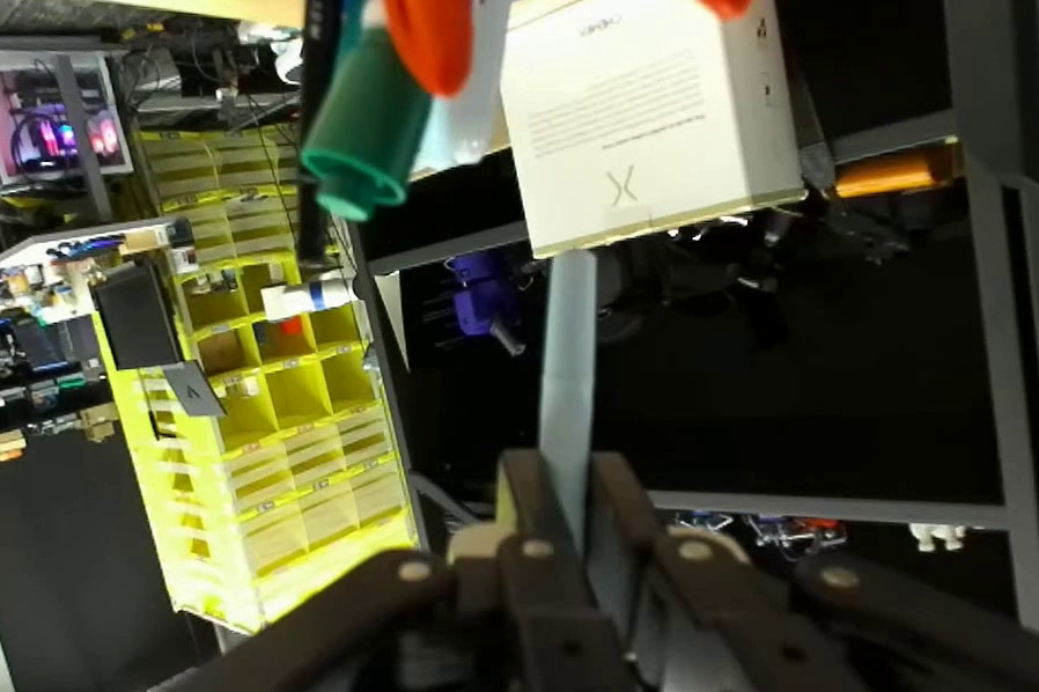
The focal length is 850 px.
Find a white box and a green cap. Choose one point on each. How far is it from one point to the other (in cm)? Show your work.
White box: at (645, 85), depth ≈ 52.9 cm
Green cap: at (362, 142), depth ≈ 13.2 cm
Gap across the image ≈ 22.2 cm
Depth gap = 52.9 − 13.2 = 39.7 cm
Distance = √(gap across the image² + depth gap²) = √(22.2² + 39.7²) = 45.5 cm
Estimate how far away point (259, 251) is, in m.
3.620
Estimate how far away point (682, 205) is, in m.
0.533
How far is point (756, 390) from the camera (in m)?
1.257
